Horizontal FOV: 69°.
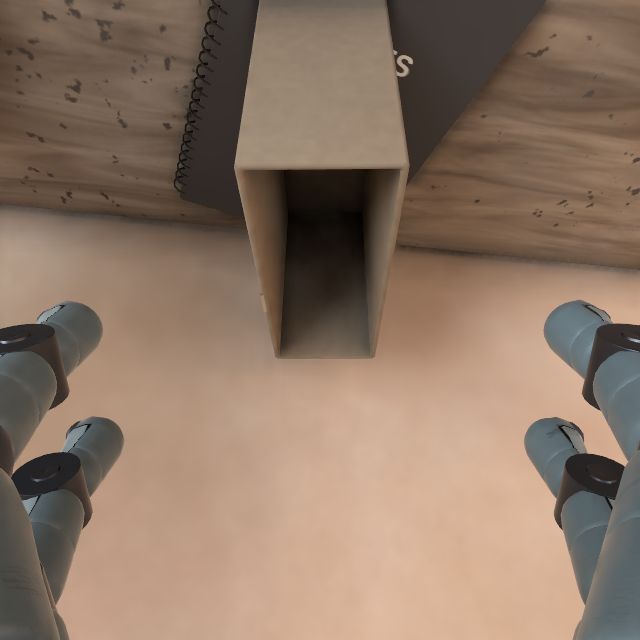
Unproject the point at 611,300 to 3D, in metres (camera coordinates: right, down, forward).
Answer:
(0.259, -0.017, 0.414)

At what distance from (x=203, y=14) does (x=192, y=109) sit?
5.9 centimetres

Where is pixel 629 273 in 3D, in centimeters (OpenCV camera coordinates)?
(28.9, -4.3, 43.5)

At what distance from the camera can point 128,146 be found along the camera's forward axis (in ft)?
1.054

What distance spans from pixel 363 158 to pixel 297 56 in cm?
7.0

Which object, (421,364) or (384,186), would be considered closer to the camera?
(384,186)

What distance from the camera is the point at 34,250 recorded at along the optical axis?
354 millimetres

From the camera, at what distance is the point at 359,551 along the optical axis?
0.278 m

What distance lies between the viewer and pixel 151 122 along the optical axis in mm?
305

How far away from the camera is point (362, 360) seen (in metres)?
0.346

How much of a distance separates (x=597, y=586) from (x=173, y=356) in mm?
305

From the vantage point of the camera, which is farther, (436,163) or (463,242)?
(463,242)

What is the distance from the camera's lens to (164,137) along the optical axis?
315mm

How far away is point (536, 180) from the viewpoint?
0.344 metres

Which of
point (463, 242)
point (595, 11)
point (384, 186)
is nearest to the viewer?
point (384, 186)

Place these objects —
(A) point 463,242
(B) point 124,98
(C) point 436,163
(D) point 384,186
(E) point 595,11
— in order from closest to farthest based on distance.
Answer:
(D) point 384,186
(E) point 595,11
(B) point 124,98
(C) point 436,163
(A) point 463,242

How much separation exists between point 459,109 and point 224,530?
28.8 centimetres

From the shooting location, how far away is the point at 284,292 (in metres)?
0.314

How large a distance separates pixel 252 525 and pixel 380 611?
8.7 centimetres

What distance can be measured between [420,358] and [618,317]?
0.192m

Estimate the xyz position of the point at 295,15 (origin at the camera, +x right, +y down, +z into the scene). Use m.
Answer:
(-0.011, -0.142, 0.217)

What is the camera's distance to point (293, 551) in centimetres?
27.3
